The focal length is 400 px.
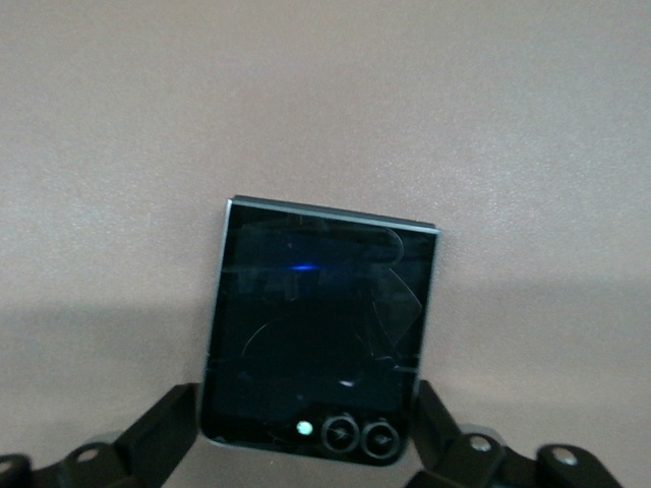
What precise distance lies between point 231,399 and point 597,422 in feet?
0.43

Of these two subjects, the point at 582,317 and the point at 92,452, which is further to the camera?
the point at 582,317

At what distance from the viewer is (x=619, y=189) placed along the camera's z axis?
147 mm

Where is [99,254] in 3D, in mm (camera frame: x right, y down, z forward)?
(-84, 3, 143)

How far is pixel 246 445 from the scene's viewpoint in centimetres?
12.9

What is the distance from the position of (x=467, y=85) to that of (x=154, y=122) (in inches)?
4.66

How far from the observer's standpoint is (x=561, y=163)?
147 mm

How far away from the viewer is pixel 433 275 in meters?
0.13

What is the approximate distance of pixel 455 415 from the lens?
0.14 m

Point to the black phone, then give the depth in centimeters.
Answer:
(315,326), 12.9 centimeters

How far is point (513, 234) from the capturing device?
146mm

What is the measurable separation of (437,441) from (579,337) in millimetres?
72

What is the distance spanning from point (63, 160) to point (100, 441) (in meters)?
0.10

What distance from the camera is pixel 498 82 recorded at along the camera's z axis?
0.15 m

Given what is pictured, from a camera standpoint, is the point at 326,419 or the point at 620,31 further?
the point at 620,31

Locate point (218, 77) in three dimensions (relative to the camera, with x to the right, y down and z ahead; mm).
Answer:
(-41, -63, 147)

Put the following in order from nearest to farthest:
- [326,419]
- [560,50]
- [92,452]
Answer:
[92,452] < [326,419] < [560,50]

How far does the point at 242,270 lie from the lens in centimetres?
13.0
